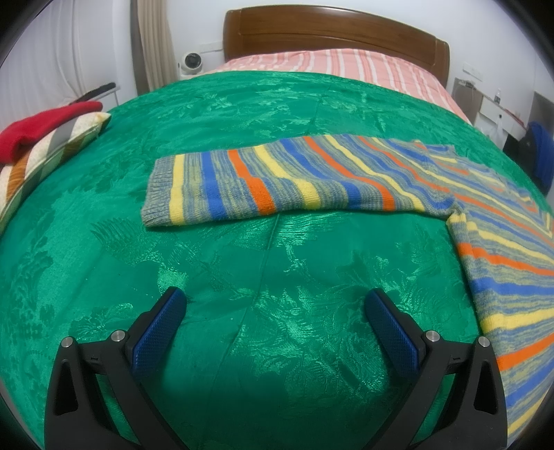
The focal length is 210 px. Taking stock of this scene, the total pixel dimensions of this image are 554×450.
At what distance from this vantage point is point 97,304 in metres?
0.087

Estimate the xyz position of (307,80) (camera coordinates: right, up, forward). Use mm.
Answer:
(102, 470, 543)

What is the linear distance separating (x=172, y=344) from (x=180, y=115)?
13.18 inches

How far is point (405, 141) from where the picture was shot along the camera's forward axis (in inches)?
9.86

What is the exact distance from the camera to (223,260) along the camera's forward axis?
11.2cm

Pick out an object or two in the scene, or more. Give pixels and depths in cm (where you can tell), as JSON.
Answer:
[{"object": "green bedspread", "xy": [242, 277], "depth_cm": 10.6}, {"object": "sweater", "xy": [311, 176]}]

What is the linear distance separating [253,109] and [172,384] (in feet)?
1.111

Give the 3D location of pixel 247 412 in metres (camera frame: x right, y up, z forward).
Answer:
(-0.011, -0.072, 0.064)

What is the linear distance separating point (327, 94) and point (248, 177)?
15.45 inches

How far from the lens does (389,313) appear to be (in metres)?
0.078

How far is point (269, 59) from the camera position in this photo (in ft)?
3.915

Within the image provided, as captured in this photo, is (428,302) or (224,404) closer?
(224,404)

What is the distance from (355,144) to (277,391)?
0.745ft

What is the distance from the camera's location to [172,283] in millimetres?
102

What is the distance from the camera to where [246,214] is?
0.129m

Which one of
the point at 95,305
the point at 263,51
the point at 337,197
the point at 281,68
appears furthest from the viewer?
the point at 263,51

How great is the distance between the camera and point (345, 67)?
95.8 cm

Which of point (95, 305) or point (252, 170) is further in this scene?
point (252, 170)
